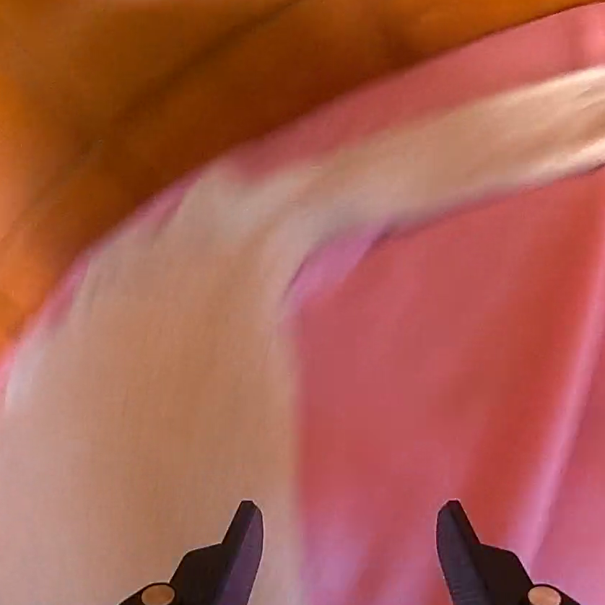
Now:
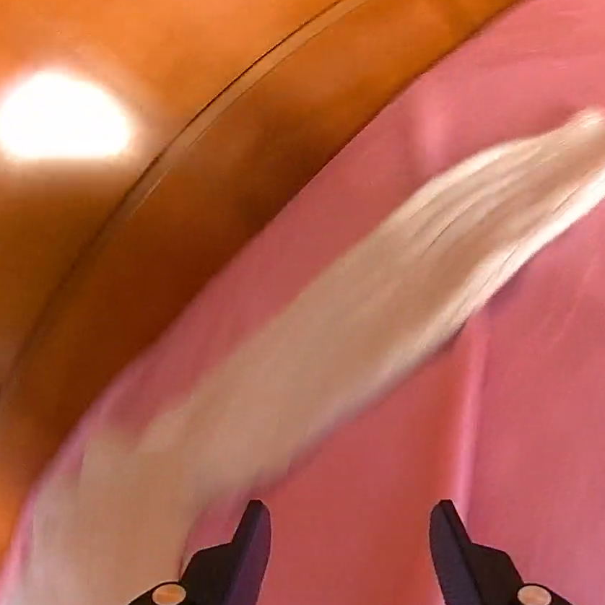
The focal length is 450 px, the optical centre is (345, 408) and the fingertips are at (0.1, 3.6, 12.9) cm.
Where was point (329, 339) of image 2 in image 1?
[482, 143]
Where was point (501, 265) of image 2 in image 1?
out of view
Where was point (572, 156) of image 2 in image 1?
out of view
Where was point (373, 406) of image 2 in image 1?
[523, 191]
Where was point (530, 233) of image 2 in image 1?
out of view
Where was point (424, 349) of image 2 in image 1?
[576, 165]
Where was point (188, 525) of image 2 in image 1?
[291, 275]
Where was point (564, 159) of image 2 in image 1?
out of view
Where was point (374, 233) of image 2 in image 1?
[532, 87]
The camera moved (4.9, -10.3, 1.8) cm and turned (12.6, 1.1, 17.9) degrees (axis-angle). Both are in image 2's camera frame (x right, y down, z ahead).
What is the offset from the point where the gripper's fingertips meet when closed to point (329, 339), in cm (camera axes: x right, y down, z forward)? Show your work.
Same point in image 1: (482, 143)
Lens distortion: too large to triangulate
Depth ~ 29.0 cm
Right of the camera = (x - centre x) * depth / focal length = (329 - 345) * 29.0 / 450 = -1.0 cm
Down from the camera = (y - centre y) * depth / focal length = (339 - 408) * 29.0 / 450 = -4.4 cm
Offset = (right, down, depth) - fingertips = (-1.0, -4.4, 29.0) - (0.1, 3.6, 12.9) = (-1.1, -8.0, 16.1) cm
Between the fingers? no
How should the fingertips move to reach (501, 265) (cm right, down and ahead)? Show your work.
Same point in image 1: out of view, so can't triangulate
Depth ~ 22.6 cm
Right of the camera ~ 8.5 cm
Down from the camera ~ -7.8 cm
Offset = (right, down, depth) - fingertips = (8.5, -7.8, 22.6) - (0.1, 3.6, 12.9) = (8.4, -11.4, 9.7) cm
Between the fingers? no
